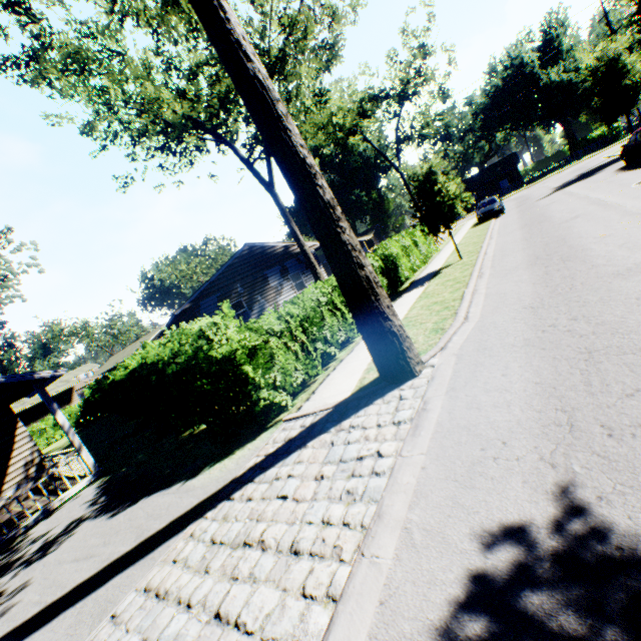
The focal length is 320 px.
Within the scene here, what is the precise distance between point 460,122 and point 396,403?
87.9 metres

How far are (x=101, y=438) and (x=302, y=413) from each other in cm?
1734

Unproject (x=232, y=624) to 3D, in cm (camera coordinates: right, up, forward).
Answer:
(-82, -283, 299)

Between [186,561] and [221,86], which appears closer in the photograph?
[186,561]

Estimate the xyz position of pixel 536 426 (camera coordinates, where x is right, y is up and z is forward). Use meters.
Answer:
(2.36, -1.16, 3.51)

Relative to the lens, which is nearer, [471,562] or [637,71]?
[471,562]

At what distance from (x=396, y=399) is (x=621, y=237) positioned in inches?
282

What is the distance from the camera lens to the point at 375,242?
7294 centimetres

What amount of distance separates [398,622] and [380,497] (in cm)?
127

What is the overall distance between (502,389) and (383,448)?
1.84 meters

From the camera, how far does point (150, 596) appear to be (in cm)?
396

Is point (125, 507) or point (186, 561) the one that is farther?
point (125, 507)

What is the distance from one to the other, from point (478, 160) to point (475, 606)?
91835mm

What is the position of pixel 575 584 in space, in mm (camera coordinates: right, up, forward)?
(1667, -1726, 2096)

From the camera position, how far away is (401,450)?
13.8 feet

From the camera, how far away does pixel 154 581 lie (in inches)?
166

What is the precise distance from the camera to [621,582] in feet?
6.55

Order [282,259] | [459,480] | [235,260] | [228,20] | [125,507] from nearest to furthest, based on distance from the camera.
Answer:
[459,480]
[228,20]
[125,507]
[235,260]
[282,259]

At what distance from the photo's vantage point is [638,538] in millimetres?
2160

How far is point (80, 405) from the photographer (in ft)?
104

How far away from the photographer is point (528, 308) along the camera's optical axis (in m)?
6.49

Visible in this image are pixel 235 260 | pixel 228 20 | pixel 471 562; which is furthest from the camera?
pixel 235 260

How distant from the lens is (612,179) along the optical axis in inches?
631
